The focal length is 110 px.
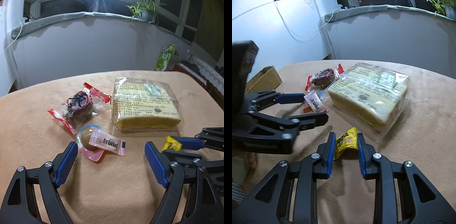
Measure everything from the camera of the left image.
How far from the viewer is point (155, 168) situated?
79 millimetres

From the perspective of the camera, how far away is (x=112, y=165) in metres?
0.115

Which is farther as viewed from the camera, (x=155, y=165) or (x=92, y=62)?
(x=92, y=62)

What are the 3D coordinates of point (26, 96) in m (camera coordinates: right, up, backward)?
(-0.180, 0.034, -0.171)

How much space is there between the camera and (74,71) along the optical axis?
24.17 inches

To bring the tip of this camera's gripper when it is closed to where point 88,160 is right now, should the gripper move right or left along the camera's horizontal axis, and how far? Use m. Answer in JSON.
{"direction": "left", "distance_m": 0.027}

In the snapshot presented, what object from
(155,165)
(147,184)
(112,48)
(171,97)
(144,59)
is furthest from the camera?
(144,59)

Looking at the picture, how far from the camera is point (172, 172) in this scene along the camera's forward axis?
63mm

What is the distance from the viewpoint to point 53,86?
0.199 meters

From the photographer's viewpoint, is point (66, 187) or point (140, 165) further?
point (140, 165)

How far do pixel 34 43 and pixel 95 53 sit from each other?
0.384 metres

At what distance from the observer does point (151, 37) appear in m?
0.618

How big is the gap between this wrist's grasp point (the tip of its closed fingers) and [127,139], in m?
0.027

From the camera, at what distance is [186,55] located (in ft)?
2.791

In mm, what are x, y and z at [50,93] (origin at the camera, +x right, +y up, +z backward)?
(-123, 38, -185)

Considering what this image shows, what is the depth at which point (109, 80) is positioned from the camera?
235mm

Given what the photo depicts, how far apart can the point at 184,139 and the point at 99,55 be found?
65.0 centimetres

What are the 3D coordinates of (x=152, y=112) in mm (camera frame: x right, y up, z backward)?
(54, -1, -136)

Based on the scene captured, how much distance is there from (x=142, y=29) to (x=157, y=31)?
151mm

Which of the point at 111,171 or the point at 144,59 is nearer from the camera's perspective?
the point at 111,171

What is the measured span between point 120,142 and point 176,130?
0.108m

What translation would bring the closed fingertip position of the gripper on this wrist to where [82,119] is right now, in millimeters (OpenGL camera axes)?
(-41, 27, -19)

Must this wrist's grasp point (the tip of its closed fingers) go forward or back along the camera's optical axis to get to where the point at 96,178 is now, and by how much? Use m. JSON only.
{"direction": "back", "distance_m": 0.027}

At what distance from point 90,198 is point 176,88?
323mm

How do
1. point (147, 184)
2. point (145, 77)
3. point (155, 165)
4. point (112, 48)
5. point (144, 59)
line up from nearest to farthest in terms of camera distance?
point (155, 165) → point (147, 184) → point (145, 77) → point (112, 48) → point (144, 59)

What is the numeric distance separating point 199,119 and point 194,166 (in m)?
0.163

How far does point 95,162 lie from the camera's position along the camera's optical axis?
0.379 ft
